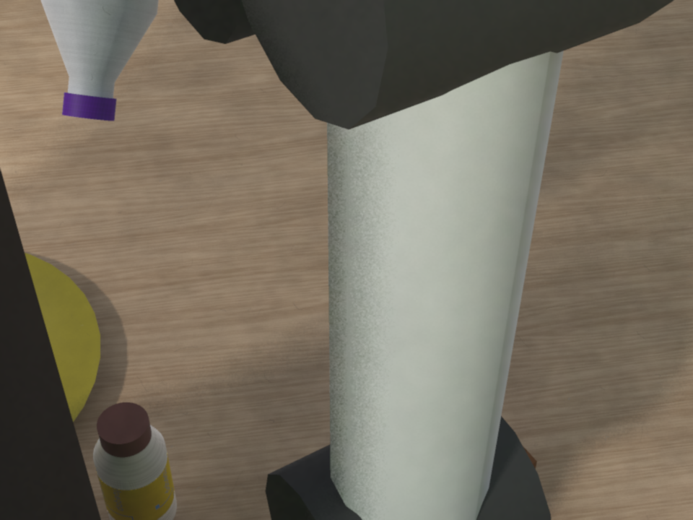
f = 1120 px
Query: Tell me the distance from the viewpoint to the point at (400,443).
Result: 44.6 cm
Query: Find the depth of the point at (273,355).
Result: 79.8 cm
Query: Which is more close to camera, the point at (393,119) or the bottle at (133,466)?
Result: the point at (393,119)
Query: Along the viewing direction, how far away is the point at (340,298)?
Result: 41.2 cm
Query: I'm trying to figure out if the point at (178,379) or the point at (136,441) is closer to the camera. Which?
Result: the point at (136,441)
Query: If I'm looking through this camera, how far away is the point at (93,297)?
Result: 83.9 cm
